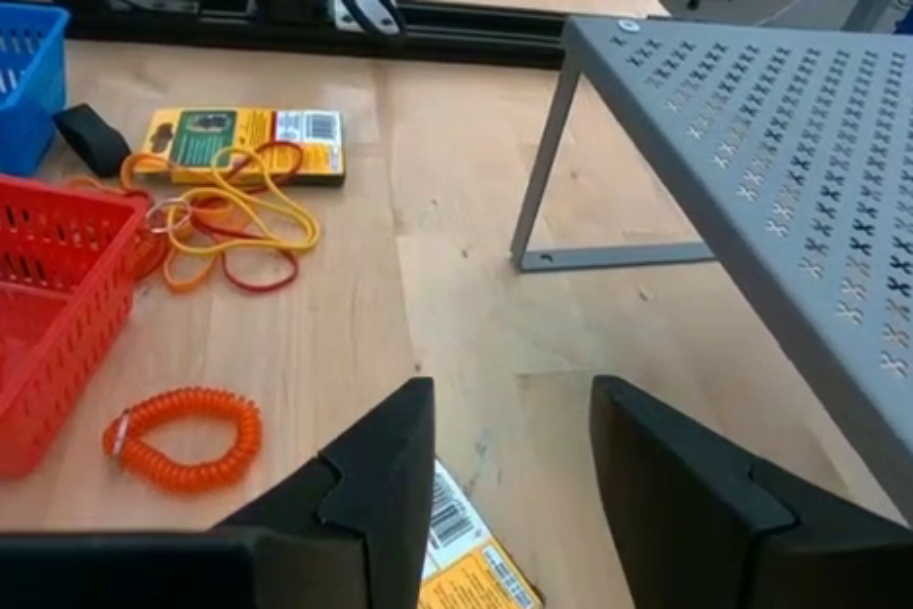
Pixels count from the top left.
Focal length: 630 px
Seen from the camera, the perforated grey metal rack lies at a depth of eight inches.
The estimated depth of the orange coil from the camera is ten inches.
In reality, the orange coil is two inches wide.
